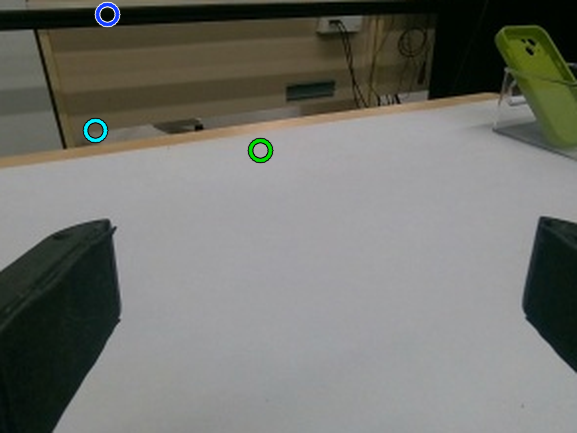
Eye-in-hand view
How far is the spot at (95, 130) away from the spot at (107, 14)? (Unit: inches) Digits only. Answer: 20
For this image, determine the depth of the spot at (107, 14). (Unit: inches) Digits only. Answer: 39
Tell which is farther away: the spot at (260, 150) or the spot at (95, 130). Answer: spot at (95, 130)
